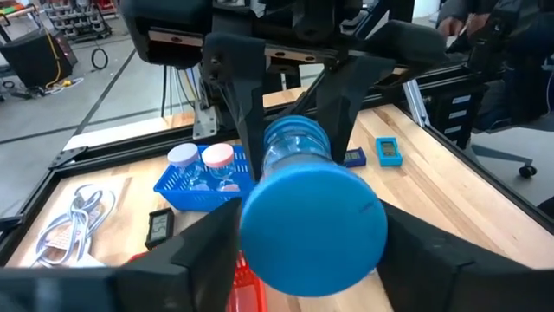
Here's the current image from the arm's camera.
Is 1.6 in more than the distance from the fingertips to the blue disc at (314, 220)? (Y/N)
Y
